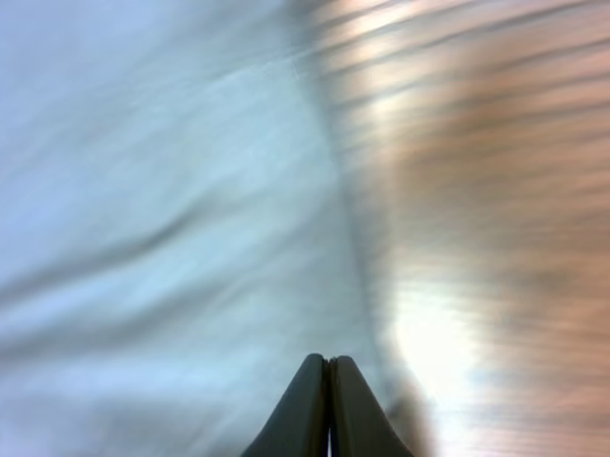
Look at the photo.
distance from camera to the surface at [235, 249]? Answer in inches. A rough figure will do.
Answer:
Roughly 8 inches from the viewpoint.
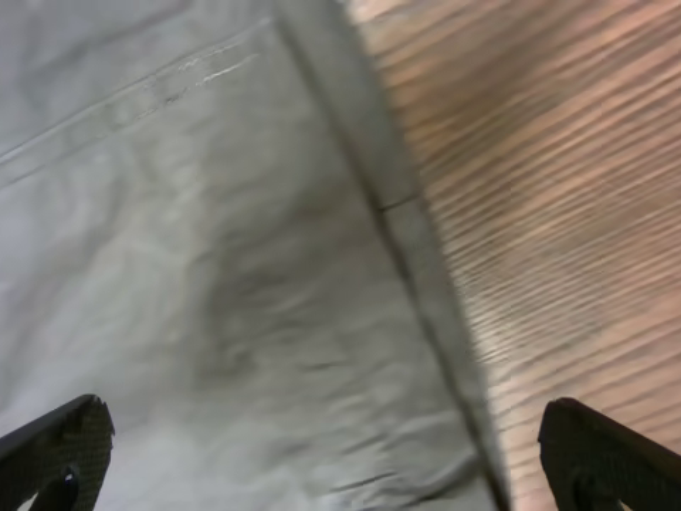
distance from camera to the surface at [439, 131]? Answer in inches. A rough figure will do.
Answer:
Roughly 6 inches from the viewpoint.
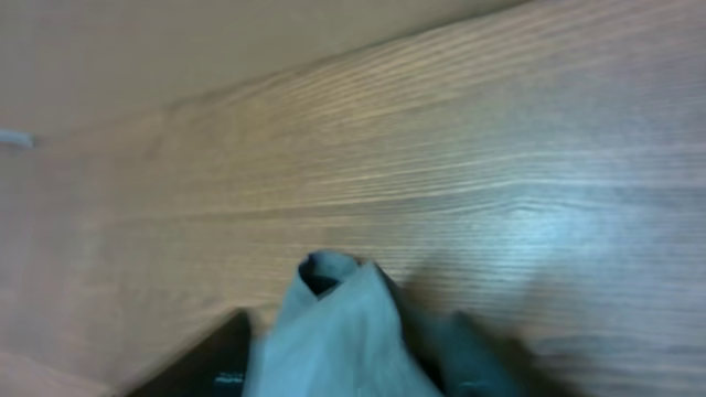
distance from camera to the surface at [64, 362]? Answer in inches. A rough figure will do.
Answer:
Roughly 20 inches from the viewpoint.
